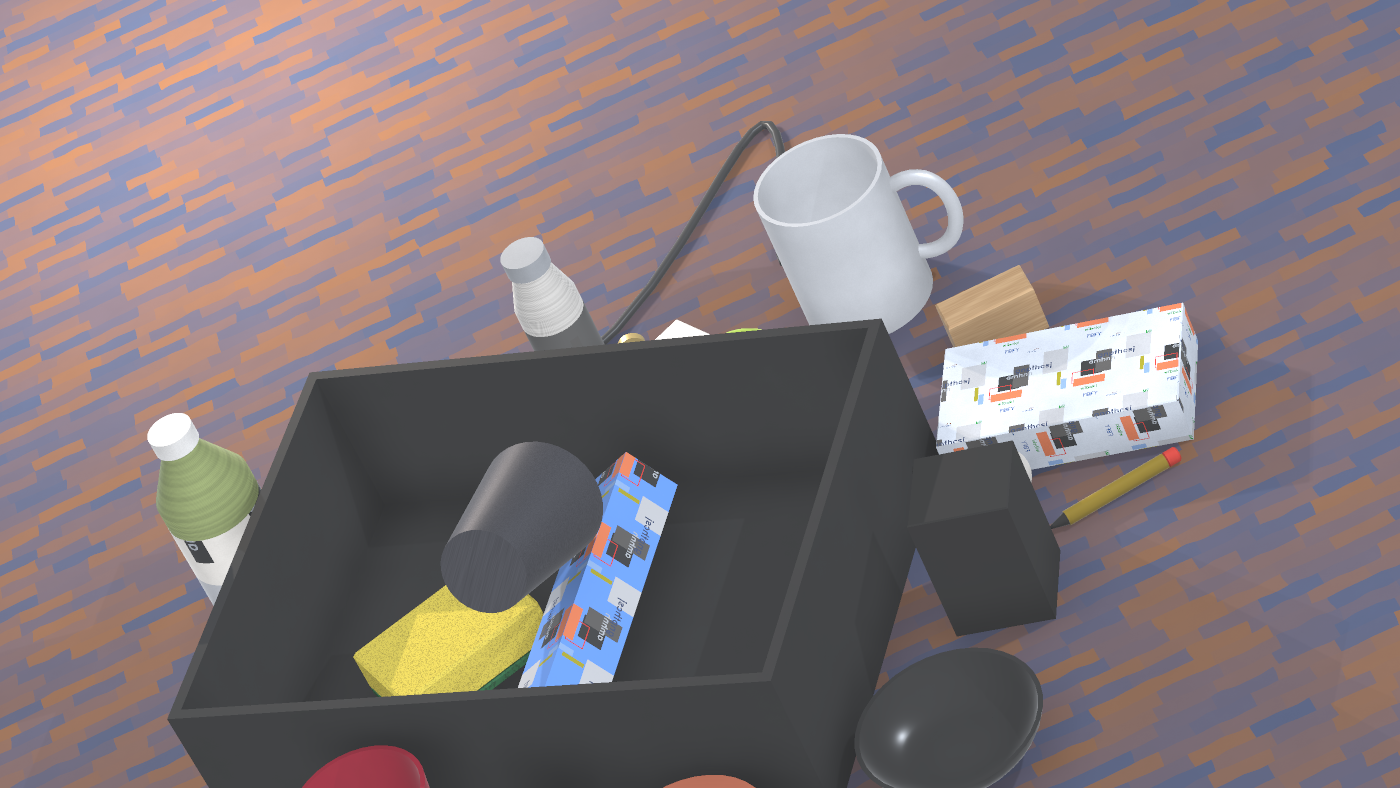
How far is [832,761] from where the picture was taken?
2.984 metres

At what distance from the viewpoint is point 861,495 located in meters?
3.058

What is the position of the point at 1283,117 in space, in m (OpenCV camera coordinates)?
(0.381, -0.181, 3.309)

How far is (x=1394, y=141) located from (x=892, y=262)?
1.087 feet

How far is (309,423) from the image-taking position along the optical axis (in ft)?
10.673

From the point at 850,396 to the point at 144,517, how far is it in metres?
0.593

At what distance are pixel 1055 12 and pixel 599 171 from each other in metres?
0.336

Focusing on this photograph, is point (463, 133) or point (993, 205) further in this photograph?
point (463, 133)

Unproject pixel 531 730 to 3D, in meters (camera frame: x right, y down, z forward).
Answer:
(-0.100, 0.199, 2.996)

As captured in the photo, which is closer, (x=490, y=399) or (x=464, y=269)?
(x=490, y=399)

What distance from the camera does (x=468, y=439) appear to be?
3272mm

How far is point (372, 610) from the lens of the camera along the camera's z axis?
3265mm

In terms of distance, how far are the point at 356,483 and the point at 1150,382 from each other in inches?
21.29

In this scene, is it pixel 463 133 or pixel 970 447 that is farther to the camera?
pixel 463 133

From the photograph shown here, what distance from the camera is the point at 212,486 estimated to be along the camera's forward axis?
320.3 cm

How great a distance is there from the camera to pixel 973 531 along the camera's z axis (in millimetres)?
2997

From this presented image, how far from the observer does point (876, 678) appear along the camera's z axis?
3.056 meters
